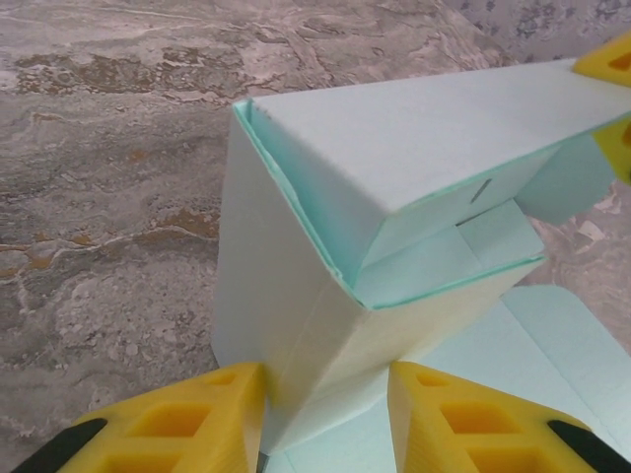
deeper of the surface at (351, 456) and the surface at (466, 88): the surface at (351, 456)
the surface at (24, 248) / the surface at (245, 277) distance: 98 millimeters
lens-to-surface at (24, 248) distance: 134 millimeters
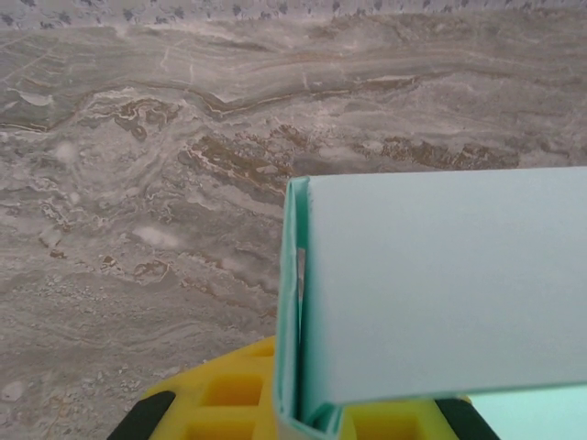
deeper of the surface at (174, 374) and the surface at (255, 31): the surface at (255, 31)
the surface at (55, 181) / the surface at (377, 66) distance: 307 millimeters
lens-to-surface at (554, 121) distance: 341 millimeters
